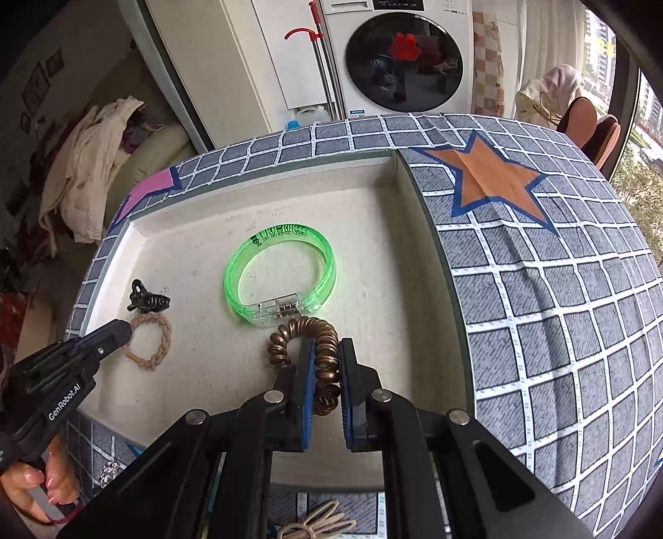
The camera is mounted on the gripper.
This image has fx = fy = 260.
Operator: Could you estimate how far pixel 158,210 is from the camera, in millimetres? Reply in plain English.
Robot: From where the picture was taken, pixel 158,210 is about 219 mm away.
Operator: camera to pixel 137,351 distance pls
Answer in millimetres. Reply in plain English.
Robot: The camera sees pixel 137,351 at a depth of 166 mm.
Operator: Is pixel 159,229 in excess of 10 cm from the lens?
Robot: yep
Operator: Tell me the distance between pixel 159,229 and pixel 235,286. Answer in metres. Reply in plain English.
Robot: The distance from pixel 159,229 to pixel 235,286 is 0.151 m.
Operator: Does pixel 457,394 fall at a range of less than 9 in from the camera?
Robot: yep
